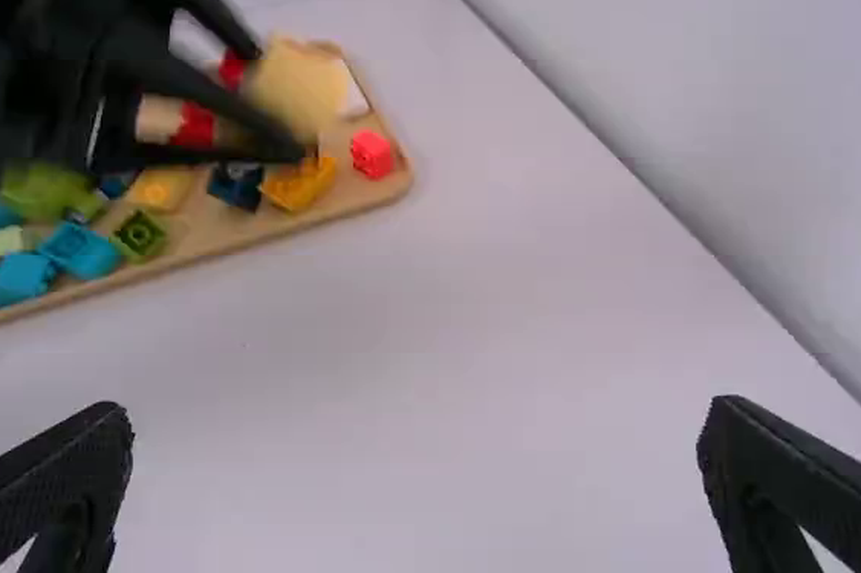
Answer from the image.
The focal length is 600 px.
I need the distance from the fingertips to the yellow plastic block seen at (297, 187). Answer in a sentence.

Measured at the fingertips, my distance to the yellow plastic block seen at (297, 187) is 417 mm.

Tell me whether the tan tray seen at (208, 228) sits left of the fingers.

yes

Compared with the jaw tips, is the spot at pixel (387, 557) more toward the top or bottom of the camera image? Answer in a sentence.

The spot at pixel (387, 557) is nearer the bottom of the camera image than the jaw tips.

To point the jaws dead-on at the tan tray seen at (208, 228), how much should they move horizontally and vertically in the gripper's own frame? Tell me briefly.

You'd move 174 mm left and 155 mm down.

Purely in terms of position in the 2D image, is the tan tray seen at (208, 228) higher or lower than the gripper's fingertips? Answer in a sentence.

The tan tray seen at (208, 228) is higher in the 2D image.

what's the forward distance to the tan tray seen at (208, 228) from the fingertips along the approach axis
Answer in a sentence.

The forward offset of the tan tray seen at (208, 228) from the gripper's fingertips along the approach axis is 369 mm.

